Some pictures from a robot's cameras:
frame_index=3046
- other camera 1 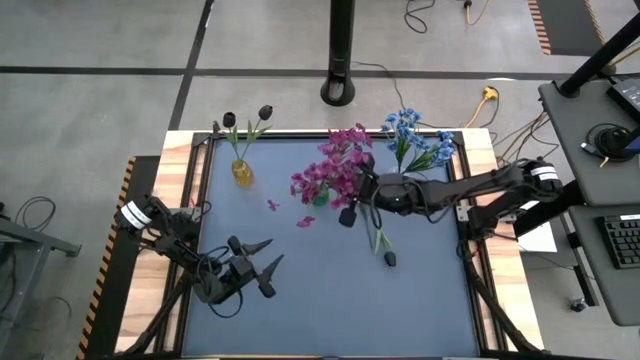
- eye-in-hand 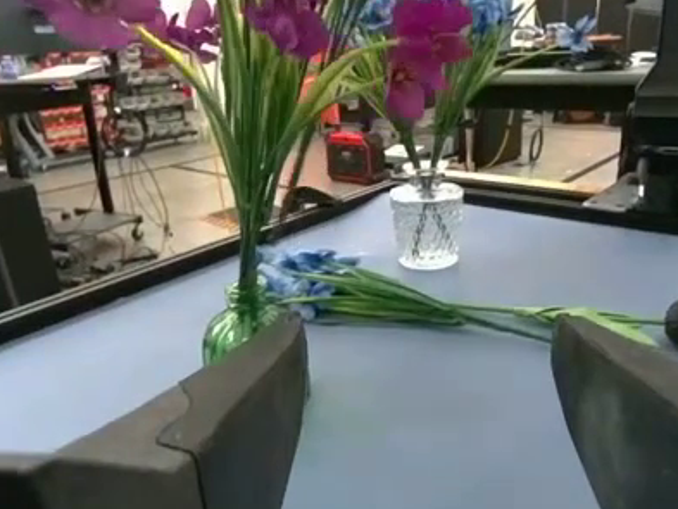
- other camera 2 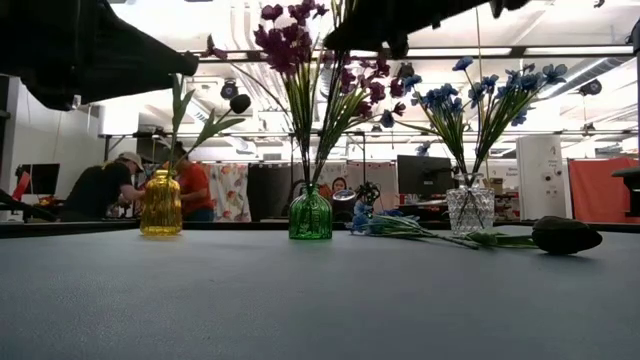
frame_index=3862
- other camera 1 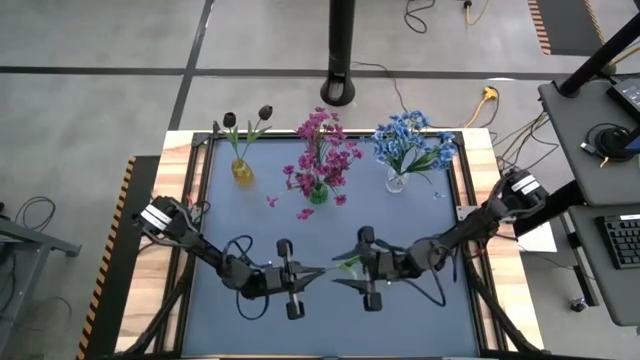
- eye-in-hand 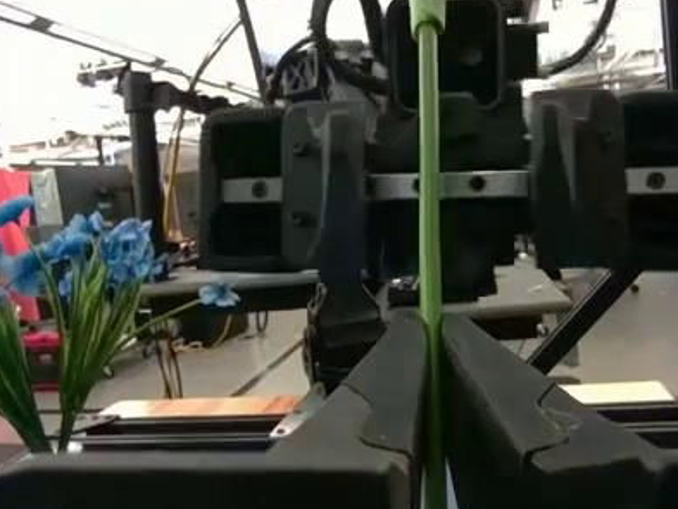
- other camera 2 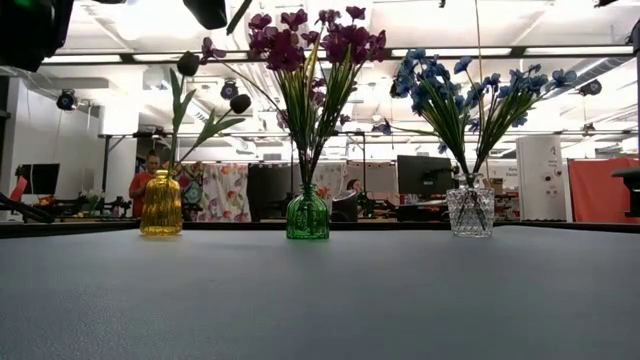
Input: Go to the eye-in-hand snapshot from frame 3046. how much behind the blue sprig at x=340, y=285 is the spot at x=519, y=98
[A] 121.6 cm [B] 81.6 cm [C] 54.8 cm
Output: [C] 54.8 cm
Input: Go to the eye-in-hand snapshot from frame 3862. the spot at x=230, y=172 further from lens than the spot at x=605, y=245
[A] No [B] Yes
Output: [B] Yes
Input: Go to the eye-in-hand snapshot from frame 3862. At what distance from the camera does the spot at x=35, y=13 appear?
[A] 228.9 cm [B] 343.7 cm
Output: [B] 343.7 cm
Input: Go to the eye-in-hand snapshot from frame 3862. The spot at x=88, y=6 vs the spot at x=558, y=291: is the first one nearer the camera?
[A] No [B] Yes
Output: [A] No
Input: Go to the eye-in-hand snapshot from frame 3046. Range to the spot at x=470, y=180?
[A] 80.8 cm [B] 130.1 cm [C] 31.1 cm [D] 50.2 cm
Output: [A] 80.8 cm
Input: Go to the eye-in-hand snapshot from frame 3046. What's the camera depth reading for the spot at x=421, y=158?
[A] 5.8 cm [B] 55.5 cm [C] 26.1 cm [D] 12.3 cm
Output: [B] 55.5 cm
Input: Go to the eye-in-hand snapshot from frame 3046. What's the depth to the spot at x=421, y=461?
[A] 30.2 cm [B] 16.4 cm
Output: [A] 30.2 cm
